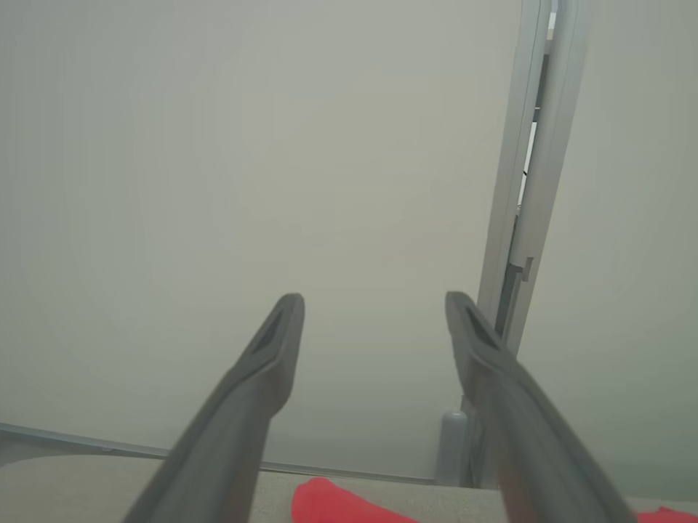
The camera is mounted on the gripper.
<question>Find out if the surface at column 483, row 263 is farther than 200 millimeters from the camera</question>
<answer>yep</answer>
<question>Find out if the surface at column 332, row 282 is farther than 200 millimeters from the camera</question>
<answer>yep</answer>
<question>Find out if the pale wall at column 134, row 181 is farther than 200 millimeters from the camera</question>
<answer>yep</answer>
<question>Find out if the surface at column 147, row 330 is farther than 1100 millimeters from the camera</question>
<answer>nope</answer>
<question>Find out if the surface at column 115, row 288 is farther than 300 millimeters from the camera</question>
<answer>yep</answer>
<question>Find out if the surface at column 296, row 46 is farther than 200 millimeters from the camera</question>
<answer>yep</answer>
